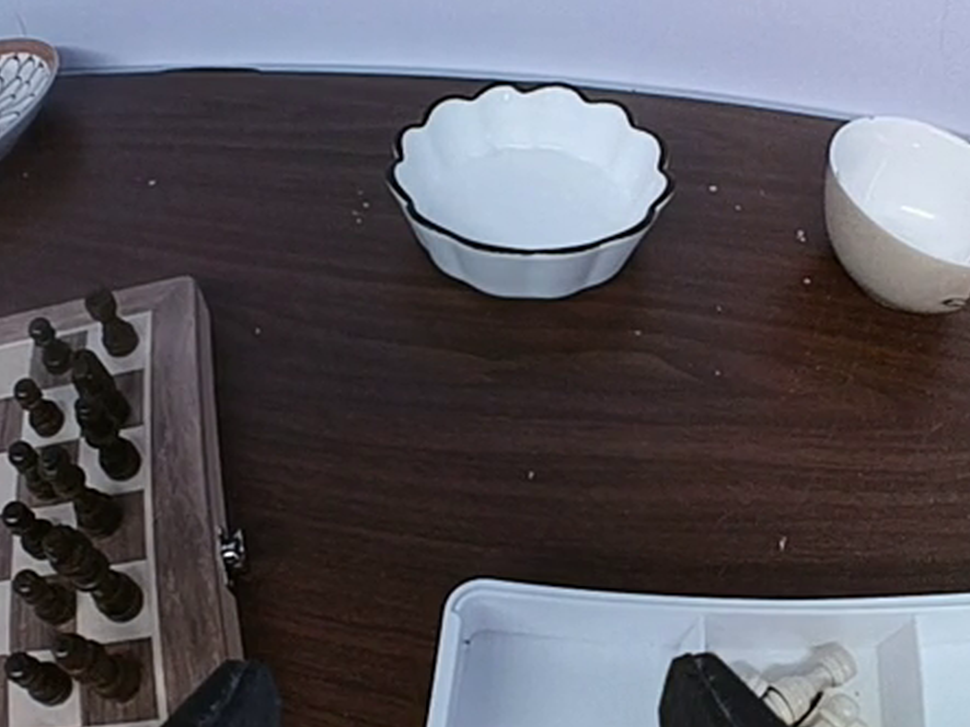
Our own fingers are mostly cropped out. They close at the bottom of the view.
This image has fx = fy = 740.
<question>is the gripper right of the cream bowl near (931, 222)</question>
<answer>No</answer>
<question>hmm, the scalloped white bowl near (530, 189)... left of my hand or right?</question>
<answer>Right</answer>
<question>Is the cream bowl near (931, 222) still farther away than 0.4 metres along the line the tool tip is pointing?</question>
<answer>No</answer>
